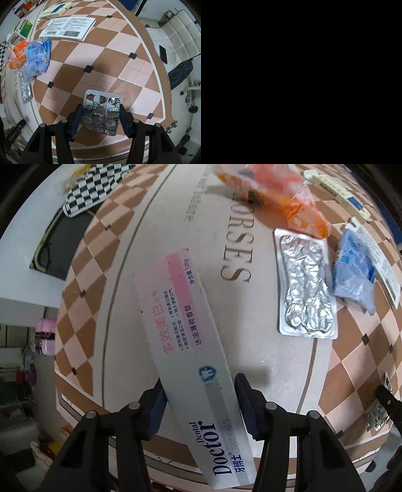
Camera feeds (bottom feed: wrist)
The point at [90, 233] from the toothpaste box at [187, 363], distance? Best guess: 0.290 metres.
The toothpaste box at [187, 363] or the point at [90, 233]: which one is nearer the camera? That would be the toothpaste box at [187, 363].
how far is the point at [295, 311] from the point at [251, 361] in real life Roughly 0.056 metres.
